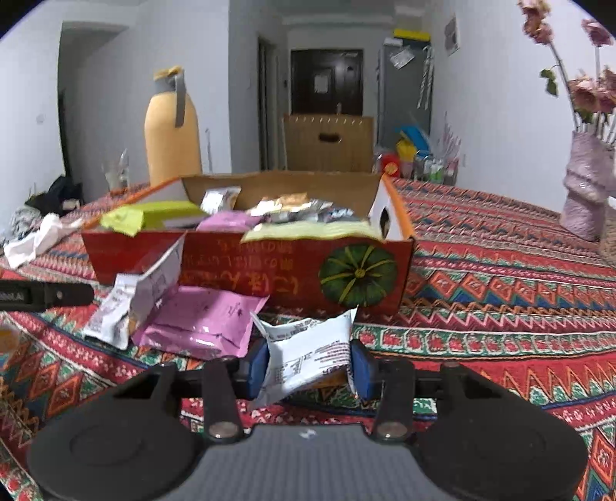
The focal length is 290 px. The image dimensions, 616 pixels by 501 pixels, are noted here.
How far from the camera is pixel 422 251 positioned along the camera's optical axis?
1.092ft

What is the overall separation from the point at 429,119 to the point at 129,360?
125.02 inches

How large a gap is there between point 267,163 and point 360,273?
388.1 cm

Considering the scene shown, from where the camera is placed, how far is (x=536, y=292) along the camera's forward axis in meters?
0.253

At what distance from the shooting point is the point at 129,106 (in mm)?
2375

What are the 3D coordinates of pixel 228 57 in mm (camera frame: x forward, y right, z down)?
(2081, -788, -2134)

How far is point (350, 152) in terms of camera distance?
1130 millimetres

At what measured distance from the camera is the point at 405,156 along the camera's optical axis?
2273mm

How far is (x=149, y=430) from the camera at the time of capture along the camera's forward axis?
0.163 ft

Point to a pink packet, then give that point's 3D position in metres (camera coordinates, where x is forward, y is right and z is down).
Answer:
[200, 323], at (0.192, -0.078, 0.032)

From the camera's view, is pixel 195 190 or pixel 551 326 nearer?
pixel 551 326

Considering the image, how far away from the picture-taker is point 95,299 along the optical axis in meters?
0.246

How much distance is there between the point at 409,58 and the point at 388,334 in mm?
3145

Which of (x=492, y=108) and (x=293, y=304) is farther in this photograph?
(x=492, y=108)

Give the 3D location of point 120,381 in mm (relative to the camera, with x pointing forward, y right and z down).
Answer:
(163, -136, 74)

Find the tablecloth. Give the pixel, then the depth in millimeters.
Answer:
[499, 308], 233 millimeters

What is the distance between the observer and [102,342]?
0.194 m

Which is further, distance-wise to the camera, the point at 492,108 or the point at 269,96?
the point at 269,96

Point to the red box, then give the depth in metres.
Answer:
[238,269], 0.223 metres

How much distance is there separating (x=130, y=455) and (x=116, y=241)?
247 millimetres
